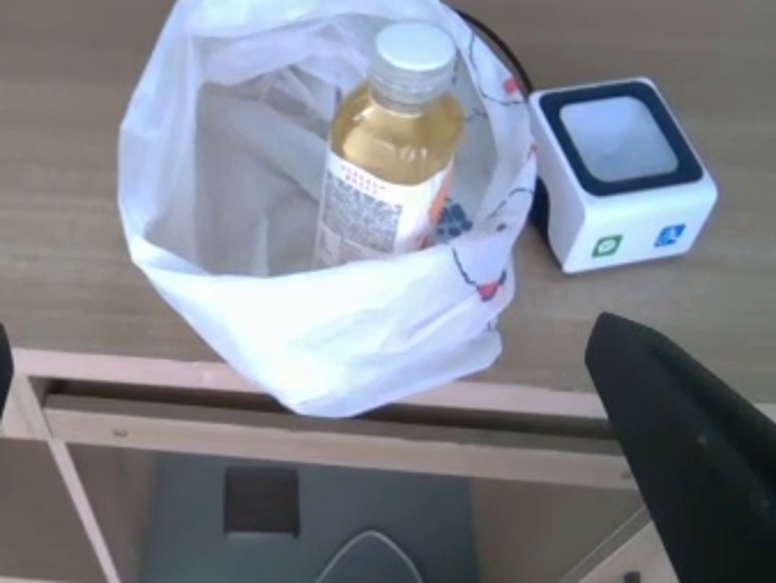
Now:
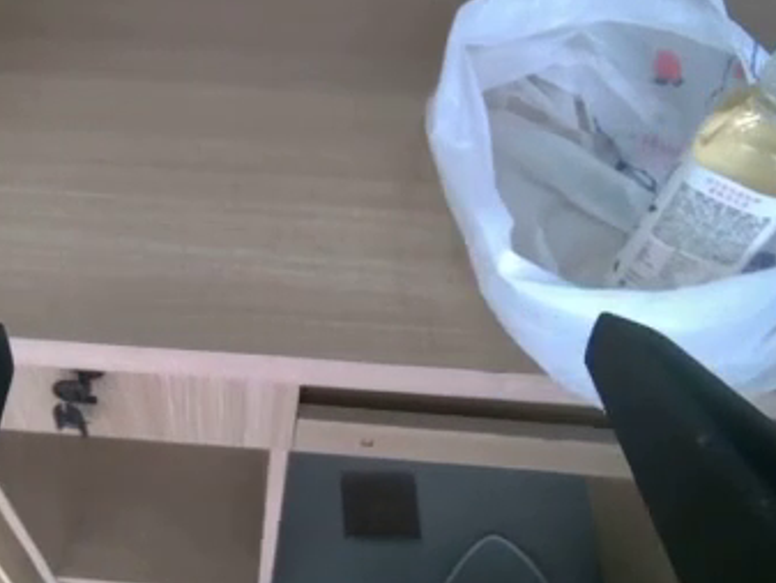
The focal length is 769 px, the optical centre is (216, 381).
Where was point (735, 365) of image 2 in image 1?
[375, 351]
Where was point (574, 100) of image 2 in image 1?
[334, 91]
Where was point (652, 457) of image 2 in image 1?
on the gripper
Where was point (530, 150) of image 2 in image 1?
[269, 141]
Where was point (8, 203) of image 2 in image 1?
out of view
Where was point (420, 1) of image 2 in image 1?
out of view
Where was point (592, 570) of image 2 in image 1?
[467, 566]
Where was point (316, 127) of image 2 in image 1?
[76, 121]
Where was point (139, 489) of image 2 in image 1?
[8, 483]
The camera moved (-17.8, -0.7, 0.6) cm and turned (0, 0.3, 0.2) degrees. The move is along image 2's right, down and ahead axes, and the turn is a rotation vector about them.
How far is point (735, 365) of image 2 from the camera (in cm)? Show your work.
Same point in image 1: (375, 351)
Lens distortion: too large to triangulate
Depth by eye ≈ 37.0 cm
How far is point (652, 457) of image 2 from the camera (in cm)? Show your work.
Same point in image 1: it moves with the camera, so can't triangulate
Depth by eye ≈ 11.0 cm
